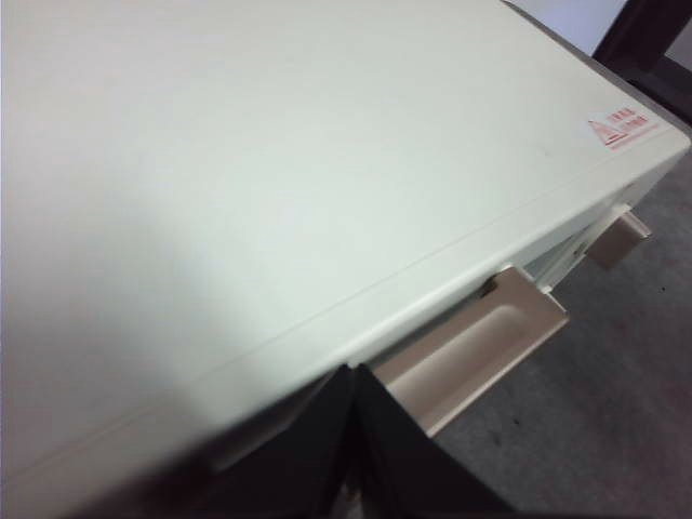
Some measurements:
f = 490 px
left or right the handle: Right
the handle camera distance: 15 centimetres
